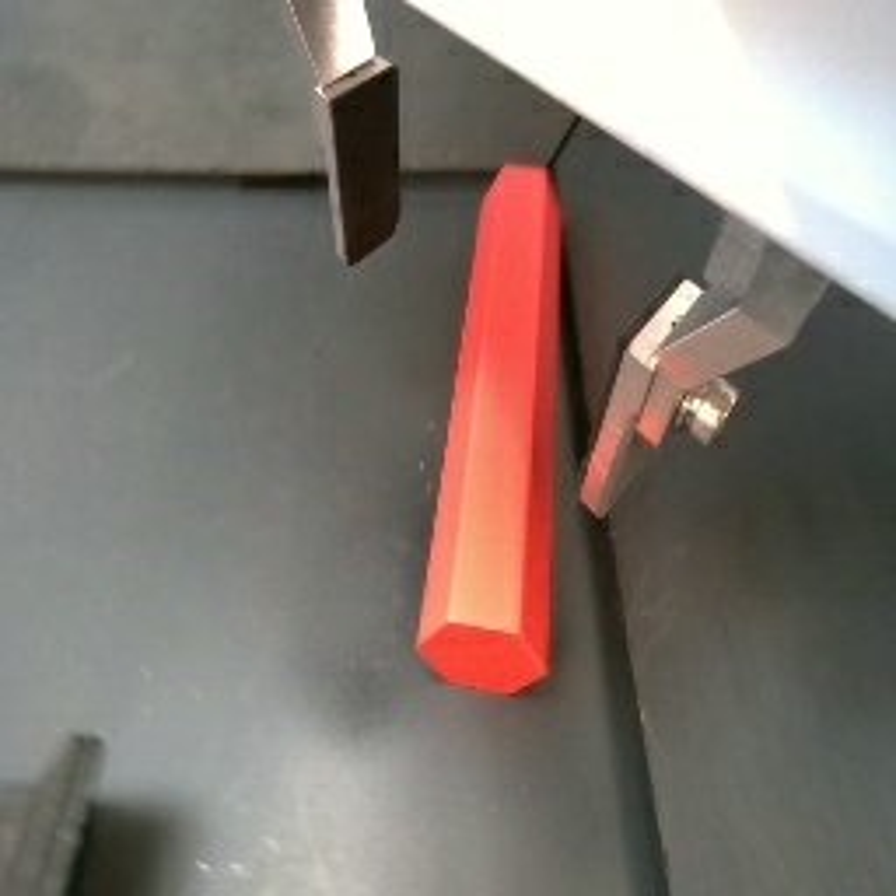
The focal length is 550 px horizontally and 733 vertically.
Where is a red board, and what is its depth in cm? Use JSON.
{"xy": [488, 603], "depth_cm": 12.9}
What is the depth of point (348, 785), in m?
0.14
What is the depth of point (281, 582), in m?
0.17
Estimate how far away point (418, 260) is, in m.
0.24
